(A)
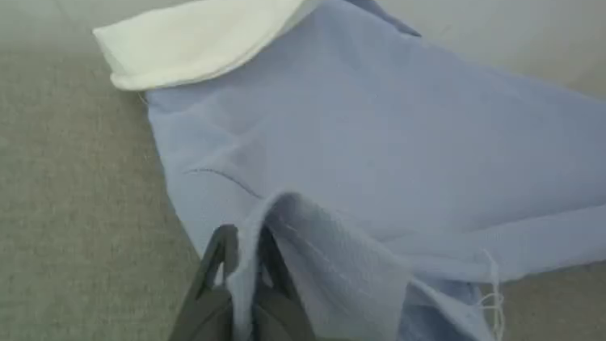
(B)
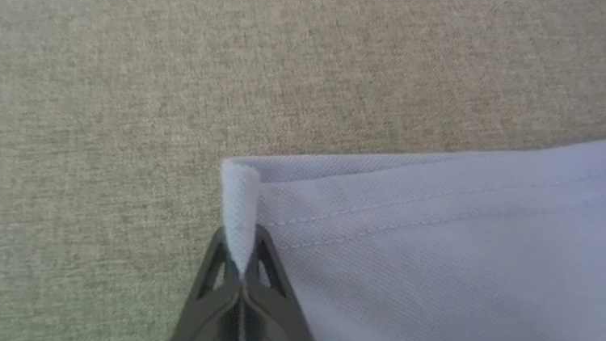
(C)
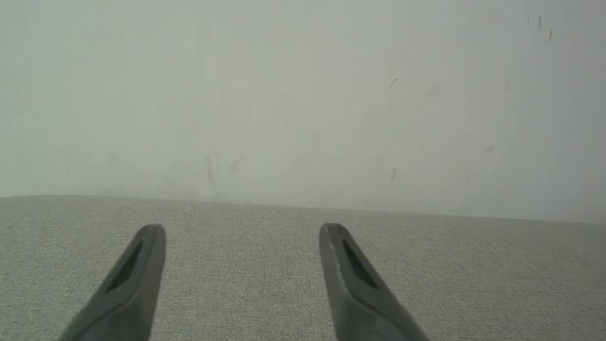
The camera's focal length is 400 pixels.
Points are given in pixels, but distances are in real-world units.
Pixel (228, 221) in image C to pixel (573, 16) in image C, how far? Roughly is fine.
48 cm.

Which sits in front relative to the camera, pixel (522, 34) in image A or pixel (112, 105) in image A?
Pixel (112, 105) in image A.

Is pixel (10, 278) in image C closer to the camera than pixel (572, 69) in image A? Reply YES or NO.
YES.

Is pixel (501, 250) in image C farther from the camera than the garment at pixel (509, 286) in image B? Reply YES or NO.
YES.

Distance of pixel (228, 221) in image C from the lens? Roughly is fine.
39 cm.

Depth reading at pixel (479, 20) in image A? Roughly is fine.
43 cm.

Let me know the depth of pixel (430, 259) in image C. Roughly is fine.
35 cm.

